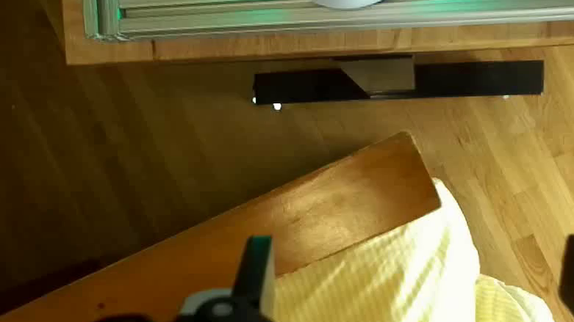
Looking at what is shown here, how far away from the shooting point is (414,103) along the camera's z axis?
4.081 feet

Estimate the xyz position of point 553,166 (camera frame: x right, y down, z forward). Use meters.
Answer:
(0.593, 0.011, 1.167)

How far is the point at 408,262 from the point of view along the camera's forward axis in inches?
19.63

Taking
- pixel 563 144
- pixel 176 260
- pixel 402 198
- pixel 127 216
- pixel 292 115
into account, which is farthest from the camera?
pixel 127 216

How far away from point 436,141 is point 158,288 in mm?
924

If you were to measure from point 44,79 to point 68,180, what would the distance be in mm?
277

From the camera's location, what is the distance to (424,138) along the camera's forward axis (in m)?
1.240

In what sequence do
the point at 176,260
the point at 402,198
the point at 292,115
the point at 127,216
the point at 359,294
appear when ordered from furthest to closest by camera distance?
1. the point at 127,216
2. the point at 292,115
3. the point at 359,294
4. the point at 176,260
5. the point at 402,198

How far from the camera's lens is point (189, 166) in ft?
4.559

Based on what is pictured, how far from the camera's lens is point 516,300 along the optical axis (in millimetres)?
625

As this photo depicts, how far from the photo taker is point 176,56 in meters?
0.565

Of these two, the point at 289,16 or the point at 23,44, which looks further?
the point at 23,44

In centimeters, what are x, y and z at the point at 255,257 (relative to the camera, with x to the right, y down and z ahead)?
(-0.8, 2.5, 14.2)

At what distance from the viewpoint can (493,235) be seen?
1.204 meters

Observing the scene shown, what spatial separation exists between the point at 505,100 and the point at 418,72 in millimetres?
204

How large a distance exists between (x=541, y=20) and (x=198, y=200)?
41.14 inches

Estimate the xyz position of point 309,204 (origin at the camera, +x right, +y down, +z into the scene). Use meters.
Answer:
(0.017, 0.034, 0.417)

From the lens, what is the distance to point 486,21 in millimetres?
480

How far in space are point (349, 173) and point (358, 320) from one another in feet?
0.528

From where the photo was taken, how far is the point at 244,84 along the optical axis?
52.93 inches

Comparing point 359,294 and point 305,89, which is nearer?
point 359,294

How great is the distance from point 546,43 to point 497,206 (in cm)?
78.5
